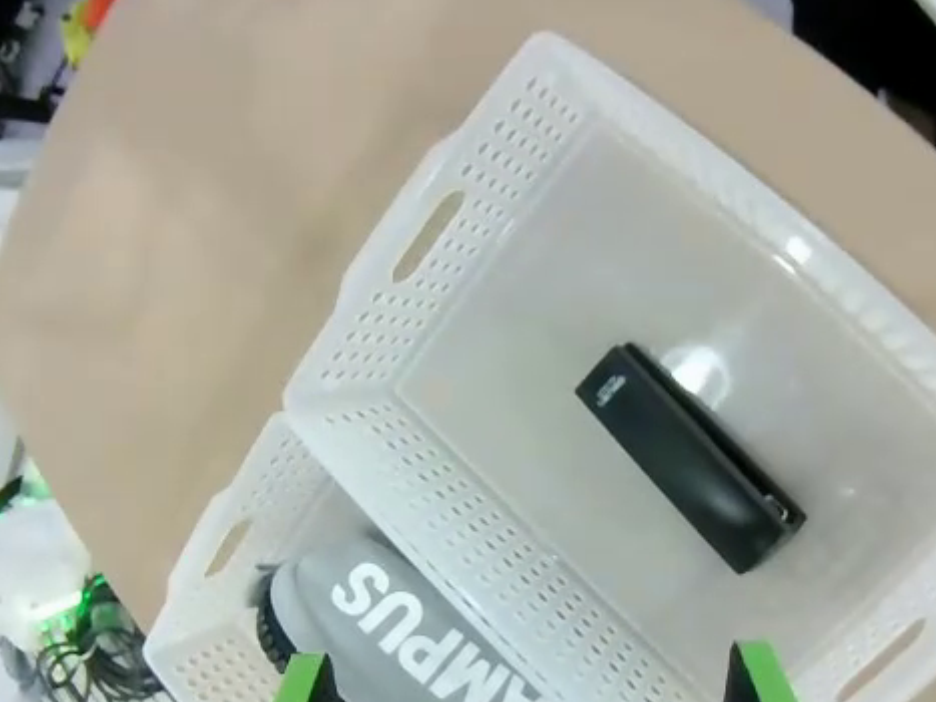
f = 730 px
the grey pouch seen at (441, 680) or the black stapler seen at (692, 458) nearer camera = black stapler
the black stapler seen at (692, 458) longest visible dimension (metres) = 0.109
